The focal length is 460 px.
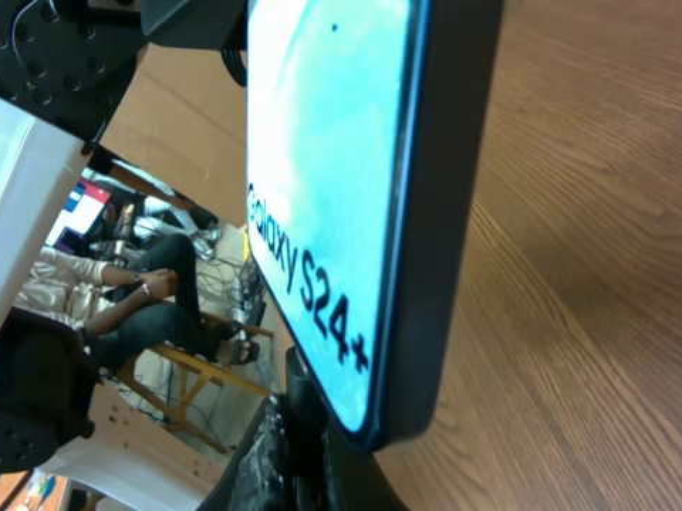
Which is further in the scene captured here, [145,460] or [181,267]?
[181,267]

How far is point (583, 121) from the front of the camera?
1.831 feet

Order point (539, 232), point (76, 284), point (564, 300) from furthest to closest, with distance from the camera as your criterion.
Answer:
point (76, 284)
point (539, 232)
point (564, 300)

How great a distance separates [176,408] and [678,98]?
2131mm

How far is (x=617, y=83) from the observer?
1.795 ft

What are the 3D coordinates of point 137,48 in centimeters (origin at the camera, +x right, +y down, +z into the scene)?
(-9.1, -9.3, 20.0)

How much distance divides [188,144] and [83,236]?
186.8 centimetres

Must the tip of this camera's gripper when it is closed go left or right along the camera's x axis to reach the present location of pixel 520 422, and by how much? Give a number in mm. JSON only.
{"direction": "right", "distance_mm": 174}

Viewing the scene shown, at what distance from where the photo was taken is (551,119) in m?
0.596

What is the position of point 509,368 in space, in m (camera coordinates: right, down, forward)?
(0.170, 0.114, 0.475)

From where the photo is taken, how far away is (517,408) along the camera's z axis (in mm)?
450

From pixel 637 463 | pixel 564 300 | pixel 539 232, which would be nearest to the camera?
pixel 637 463

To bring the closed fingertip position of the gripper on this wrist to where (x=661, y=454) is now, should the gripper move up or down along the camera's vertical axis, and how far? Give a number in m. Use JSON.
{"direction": "down", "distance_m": 0.114}

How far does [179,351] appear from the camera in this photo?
1890 mm

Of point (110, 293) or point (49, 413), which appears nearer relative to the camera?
point (49, 413)

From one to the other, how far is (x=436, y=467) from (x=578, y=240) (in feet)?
0.911

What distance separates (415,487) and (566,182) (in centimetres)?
37.5

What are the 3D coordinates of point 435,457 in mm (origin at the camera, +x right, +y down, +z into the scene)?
(99, 212, 488)

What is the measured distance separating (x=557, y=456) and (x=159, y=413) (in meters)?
2.055

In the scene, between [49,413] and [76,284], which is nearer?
[49,413]

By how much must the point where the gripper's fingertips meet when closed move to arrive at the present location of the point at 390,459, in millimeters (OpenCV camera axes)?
(60, 198, 435)

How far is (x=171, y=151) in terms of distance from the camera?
0.778 m

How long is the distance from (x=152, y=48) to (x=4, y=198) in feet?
1.858

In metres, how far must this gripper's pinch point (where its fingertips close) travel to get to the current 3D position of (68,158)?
0.203

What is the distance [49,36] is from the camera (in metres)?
0.189

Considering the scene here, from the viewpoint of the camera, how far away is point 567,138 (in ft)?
1.845

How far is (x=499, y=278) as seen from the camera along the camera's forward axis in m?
0.539
